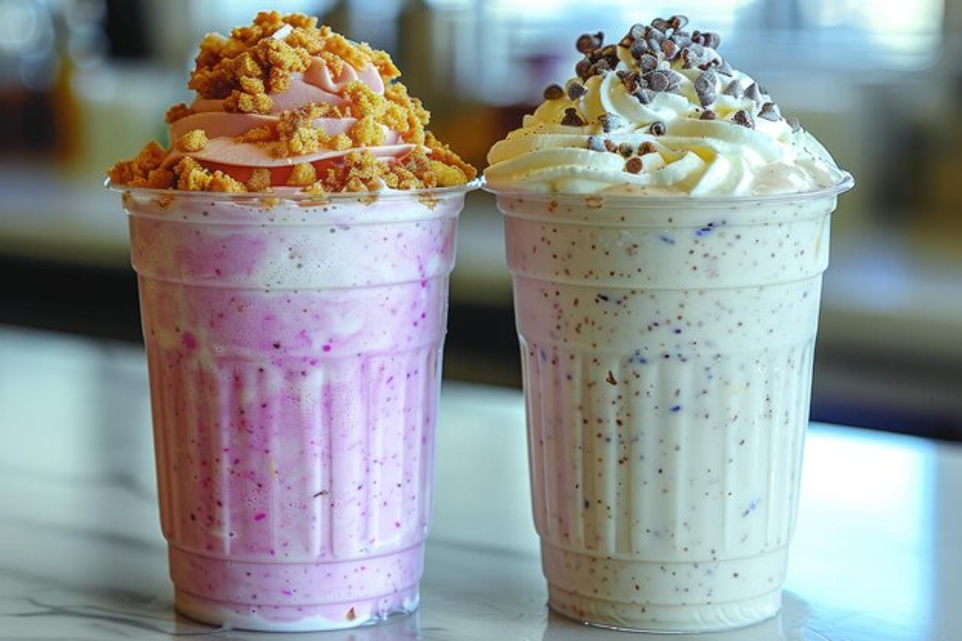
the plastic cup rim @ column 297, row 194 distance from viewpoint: 60 centimeters
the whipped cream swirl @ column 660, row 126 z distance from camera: 62 centimeters
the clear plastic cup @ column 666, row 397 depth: 61 centimeters
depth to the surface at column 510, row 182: 62 centimeters
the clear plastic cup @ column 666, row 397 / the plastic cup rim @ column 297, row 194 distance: 11 centimeters
